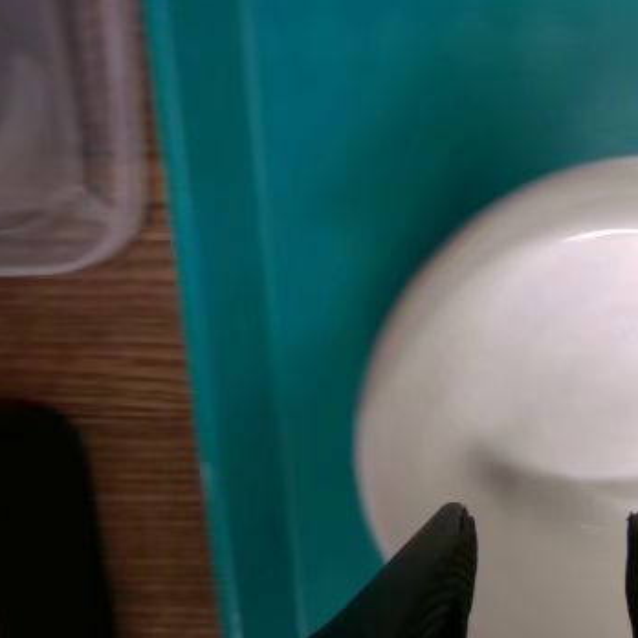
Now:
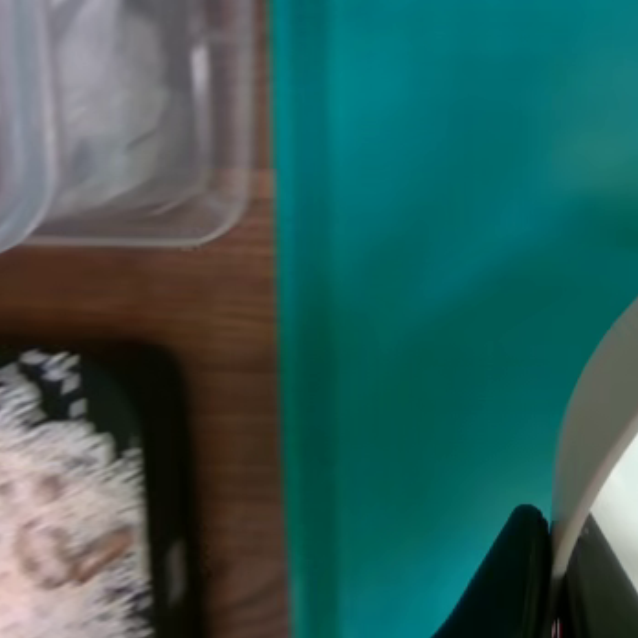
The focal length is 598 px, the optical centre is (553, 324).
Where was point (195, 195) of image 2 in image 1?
[65, 201]
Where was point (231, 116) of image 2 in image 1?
[103, 87]
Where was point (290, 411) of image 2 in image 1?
[214, 493]
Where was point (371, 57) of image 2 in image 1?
out of view
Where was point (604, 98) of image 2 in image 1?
[630, 27]
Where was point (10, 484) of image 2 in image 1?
out of view
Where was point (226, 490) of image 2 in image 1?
[152, 589]
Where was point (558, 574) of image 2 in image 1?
on the gripper
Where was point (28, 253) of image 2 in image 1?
out of view
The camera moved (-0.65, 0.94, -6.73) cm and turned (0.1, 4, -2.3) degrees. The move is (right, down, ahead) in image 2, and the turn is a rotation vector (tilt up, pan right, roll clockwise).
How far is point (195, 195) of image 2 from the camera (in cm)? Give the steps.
Same point in image 1: (65, 201)
Lens distortion: too large to triangulate
Depth by eye: about 20.5 cm
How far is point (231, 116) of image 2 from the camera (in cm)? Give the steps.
Same point in image 1: (103, 87)
Lens distortion: too large to triangulate
Depth by eye: about 20.3 cm
